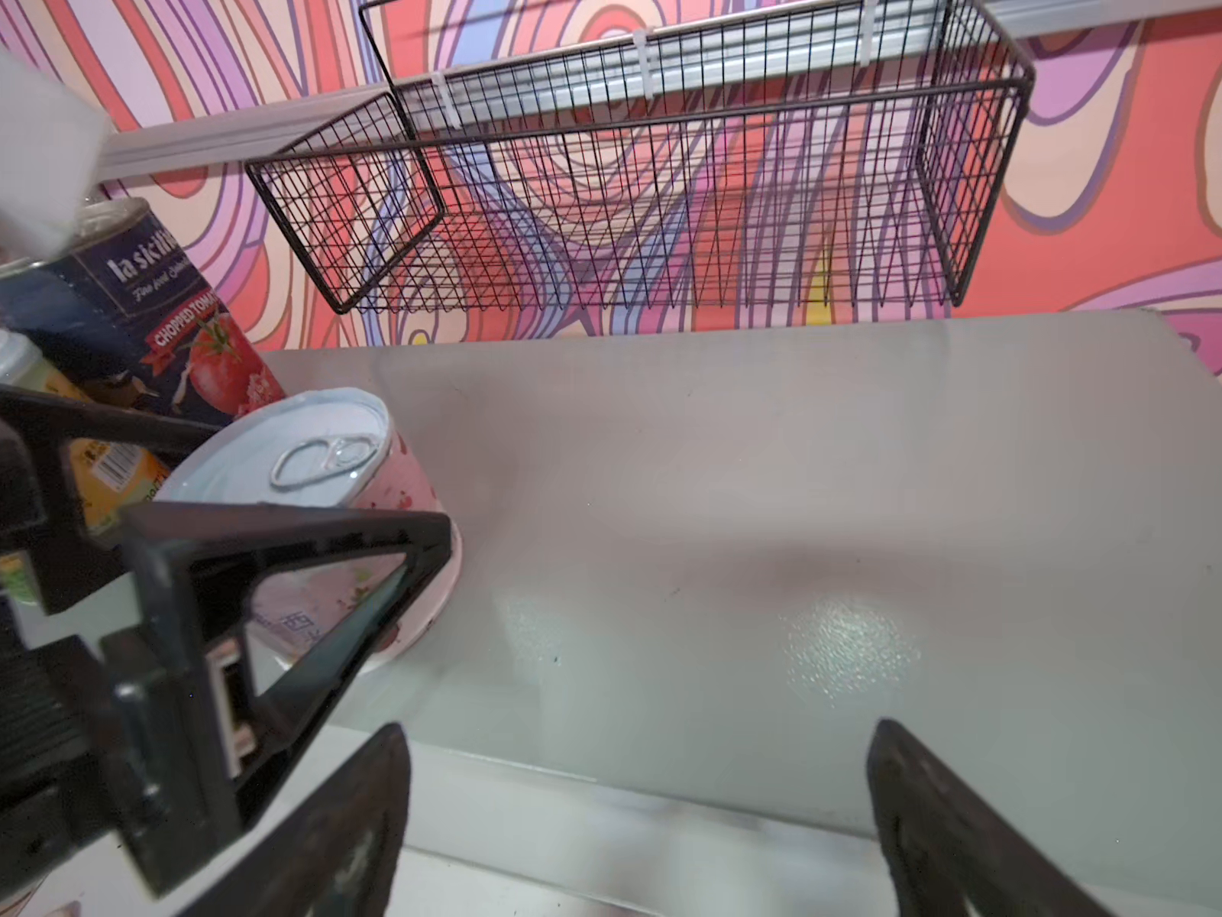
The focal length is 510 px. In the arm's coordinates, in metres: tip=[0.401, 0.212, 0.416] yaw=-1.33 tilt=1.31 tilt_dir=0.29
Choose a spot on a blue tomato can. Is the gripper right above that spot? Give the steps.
Blue tomato can: at (134, 310)
Going straight down, the gripper lands at: (663, 836)
Gap right in the image ≈ -0.222 m
Gap up in the image ≈ 0.182 m
Image right, in the arm's axes = (cos(yaw), sin(yaw)) = (cos(-1.33), sin(-1.33)) = (0.238, -0.971)
Image up, in the arm's axes = (-sin(yaw), cos(yaw)) = (0.971, 0.238)
Move = gap right * image right + gap up * image up = -0.222 * (0.238, -0.971) + 0.182 * (0.971, 0.238) = (0.124, 0.259) m
Target = tip + move = (0.401, 0.212) + (0.124, 0.259) = (0.525, 0.471) m
Length of the move = sqrt(0.124^2 + 0.259^2) = 0.287 m
Lined up (within 0.02 m)? 0.287 >= 0.02, so no
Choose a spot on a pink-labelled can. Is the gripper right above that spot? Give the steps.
Pink-labelled can: at (324, 468)
Going straight down, the gripper lands at: (663, 836)
Gap right in the image ≈ -0.093 m
Gap up in the image ≈ 0.080 m
Image right, in the arm's axes = (cos(yaw), sin(yaw)) = (cos(-1.33), sin(-1.33)) = (0.238, -0.971)
Image up, in the arm's axes = (-sin(yaw), cos(yaw)) = (0.971, 0.238)
Move = gap right * image right + gap up * image up = -0.093 * (0.238, -0.971) + 0.080 * (0.971, 0.238) = (0.056, 0.109) m
Target = tip + move = (0.401, 0.212) + (0.056, 0.109) = (0.457, 0.321) m
Length of the move = sqrt(0.056^2 + 0.109^2) = 0.123 m
Lined up (within 0.02 m)? 0.123 >= 0.02, so no
